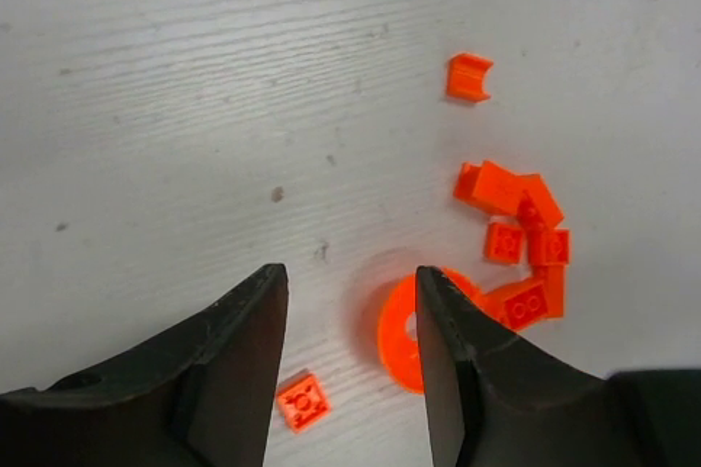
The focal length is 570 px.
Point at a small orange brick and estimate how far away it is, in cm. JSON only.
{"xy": [305, 406], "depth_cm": 20.9}
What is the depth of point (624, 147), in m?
0.28
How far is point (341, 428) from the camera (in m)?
0.22
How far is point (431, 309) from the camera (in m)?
0.11
